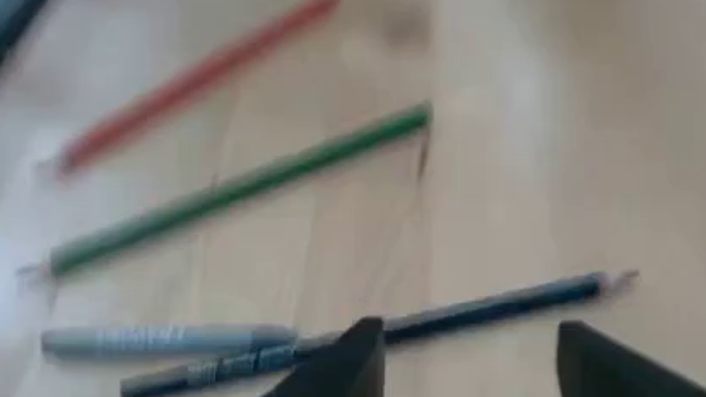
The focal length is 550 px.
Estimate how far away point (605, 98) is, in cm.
24.3
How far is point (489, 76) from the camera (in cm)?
25.9
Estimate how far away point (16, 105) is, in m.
0.283
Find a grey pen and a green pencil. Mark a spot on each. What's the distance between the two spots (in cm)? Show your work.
Grey pen: at (168, 339), depth ≈ 19.1 cm
Green pencil: at (100, 245), depth ≈ 21.9 cm
Gap in the image plane ≈ 5.2 cm
Depth gap = 21.9 - 19.1 = 2.8 cm
Total distance = sqrt(gap in the image plane^2 + depth gap^2) = sqrt(5.2^2 + 2.8^2) = 5.9 cm
